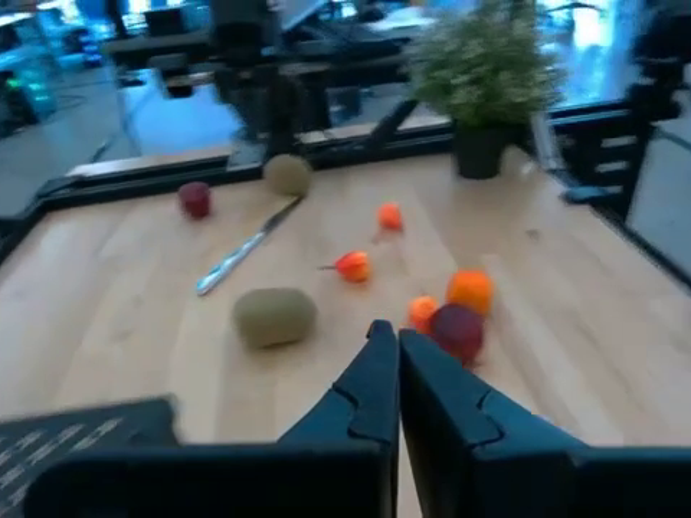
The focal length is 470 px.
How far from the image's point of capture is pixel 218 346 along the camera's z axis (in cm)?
41.5

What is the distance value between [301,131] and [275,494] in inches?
27.56

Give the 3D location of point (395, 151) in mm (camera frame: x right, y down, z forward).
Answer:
(75, -163, 710)

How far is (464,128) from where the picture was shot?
1.926 feet

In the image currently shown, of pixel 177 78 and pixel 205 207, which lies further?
pixel 205 207

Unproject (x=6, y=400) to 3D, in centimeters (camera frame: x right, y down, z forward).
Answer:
(-28.4, 11.9, 38.9)

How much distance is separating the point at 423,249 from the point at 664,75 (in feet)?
1.709

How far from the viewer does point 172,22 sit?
3.452 ft

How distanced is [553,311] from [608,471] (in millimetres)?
406

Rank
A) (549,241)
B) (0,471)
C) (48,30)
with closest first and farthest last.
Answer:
1. (0,471)
2. (549,241)
3. (48,30)

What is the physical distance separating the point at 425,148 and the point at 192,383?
1.618ft

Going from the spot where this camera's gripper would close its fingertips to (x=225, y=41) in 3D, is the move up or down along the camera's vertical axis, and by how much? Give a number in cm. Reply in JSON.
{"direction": "up", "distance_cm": 24.0}

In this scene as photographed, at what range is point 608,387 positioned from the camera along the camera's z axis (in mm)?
333

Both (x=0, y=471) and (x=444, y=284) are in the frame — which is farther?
(x=444, y=284)

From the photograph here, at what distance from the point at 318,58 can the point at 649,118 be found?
625 millimetres

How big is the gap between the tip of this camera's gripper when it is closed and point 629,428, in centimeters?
27.9

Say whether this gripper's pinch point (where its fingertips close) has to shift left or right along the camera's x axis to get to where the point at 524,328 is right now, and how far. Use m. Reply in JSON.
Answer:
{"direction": "right", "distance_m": 0.140}

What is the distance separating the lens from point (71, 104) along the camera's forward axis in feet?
14.871

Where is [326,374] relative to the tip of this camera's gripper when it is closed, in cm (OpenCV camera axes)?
(-2.7, 7.3, 26.5)

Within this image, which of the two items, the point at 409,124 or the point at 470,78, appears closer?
the point at 470,78

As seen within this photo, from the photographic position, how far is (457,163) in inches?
25.01

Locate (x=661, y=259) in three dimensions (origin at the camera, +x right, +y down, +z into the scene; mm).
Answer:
(308, 1, 448)

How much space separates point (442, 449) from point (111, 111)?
15.623ft

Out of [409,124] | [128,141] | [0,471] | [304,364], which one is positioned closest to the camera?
[0,471]

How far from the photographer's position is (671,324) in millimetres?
377

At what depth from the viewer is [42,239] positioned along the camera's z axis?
618 millimetres

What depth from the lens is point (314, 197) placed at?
63.6cm
